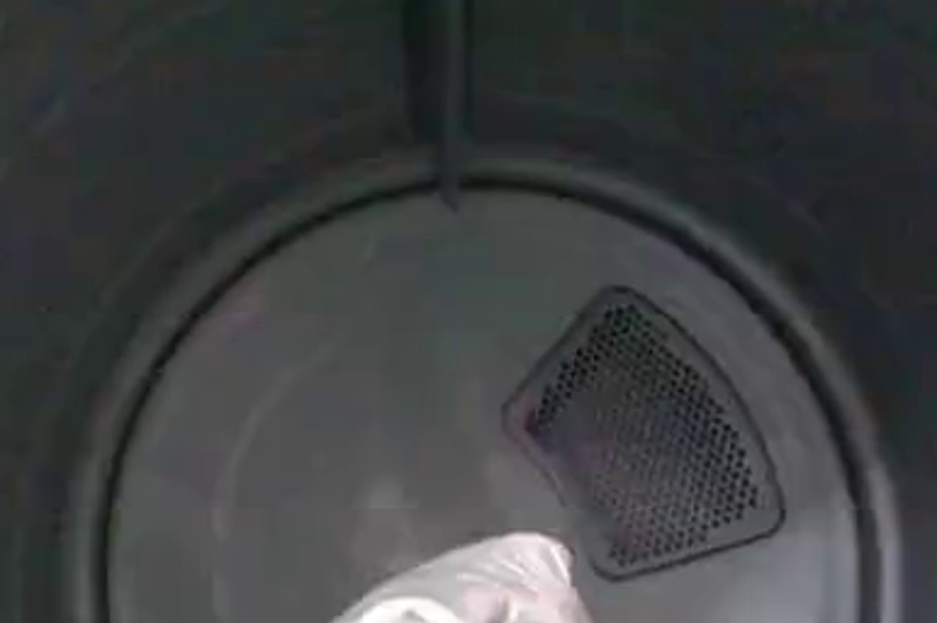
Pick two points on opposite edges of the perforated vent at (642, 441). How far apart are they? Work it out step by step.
Real size ≈ 22.1 cm
Endpoints: (571, 326), (710, 552)
Size in the image = √((710 - 571)² + (552 - 326)²) = 265 px
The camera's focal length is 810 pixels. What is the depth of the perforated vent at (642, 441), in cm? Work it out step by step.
Depth = focal length · real size / size in the image = 810 · 22.1 / 265 = 67.6 cm
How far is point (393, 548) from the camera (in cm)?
69.6
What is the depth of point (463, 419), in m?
0.700
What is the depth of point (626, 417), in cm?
68.4
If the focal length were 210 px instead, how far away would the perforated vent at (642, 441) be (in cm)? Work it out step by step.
Depth = focal length · real size / size in the image = 210 · 22.1 / 265 = 17.5 cm
